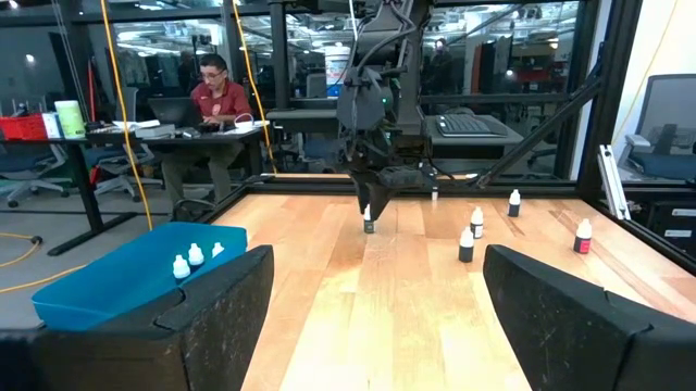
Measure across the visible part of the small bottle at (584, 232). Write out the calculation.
Real span ≈ 5.0 cm
Edge pixels: (580, 253), (587, 219)
Apparent span = √((587 − 580)² + (253 − 219)²) = 35 px
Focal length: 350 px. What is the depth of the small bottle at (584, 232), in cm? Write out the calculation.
Depth = focal length × real span ÷ apparent span = 350 × 5.0 ÷ 35 = 50.0 cm
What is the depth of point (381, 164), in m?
0.50
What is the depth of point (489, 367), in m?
0.31
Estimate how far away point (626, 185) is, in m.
0.70
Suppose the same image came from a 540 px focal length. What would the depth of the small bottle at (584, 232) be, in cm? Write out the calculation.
Depth = focal length × real span ÷ apparent span = 540 × 5.0 ÷ 35 = 77.1 cm
